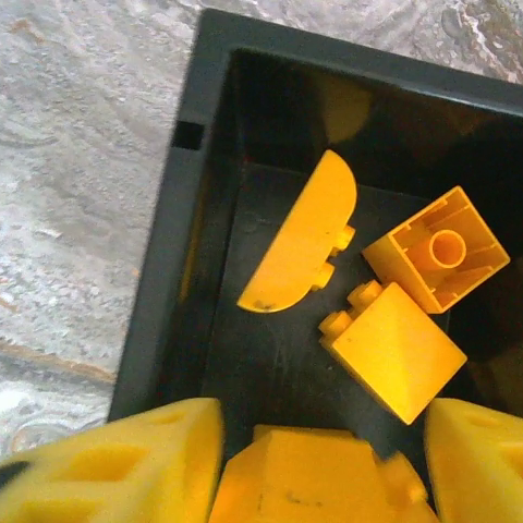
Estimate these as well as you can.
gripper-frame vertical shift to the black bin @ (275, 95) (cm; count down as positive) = -6.2
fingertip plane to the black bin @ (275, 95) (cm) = 6.4
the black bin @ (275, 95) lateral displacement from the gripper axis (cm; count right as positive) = -1.5
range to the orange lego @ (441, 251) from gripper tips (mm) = 83
